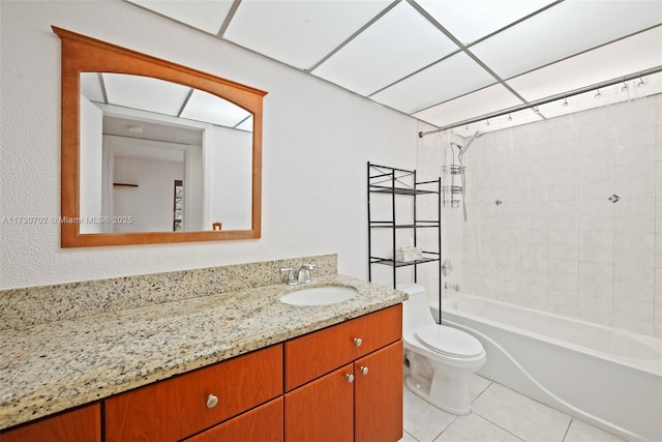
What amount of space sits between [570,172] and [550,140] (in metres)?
0.32

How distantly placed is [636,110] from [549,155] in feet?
1.96

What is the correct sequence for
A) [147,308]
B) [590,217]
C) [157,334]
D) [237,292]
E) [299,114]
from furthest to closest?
[590,217], [299,114], [237,292], [147,308], [157,334]

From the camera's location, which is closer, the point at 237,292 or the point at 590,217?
the point at 237,292

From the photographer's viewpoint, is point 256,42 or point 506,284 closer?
point 256,42

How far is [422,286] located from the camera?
2373mm

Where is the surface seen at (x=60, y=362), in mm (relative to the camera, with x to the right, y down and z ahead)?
(-713, 373, 704)

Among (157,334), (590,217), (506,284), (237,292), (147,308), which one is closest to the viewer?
(157,334)

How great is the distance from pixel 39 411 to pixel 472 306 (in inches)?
117

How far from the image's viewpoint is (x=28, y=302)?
958mm

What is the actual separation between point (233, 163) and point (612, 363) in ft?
8.06

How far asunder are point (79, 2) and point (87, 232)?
90cm

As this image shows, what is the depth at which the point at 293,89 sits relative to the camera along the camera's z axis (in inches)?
64.4

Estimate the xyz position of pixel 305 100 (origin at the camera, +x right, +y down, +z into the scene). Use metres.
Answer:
(-0.16, -0.76, 1.69)

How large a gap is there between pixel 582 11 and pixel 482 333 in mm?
2054

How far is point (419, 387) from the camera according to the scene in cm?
195

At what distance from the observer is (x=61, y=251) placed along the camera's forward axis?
103cm

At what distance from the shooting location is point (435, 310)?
8.01ft

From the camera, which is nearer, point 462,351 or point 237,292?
point 237,292

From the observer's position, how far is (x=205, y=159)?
1.39 m

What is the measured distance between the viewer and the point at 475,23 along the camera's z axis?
125 cm

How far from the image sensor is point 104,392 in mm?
630

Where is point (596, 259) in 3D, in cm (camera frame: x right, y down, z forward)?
(205, 30, 207)
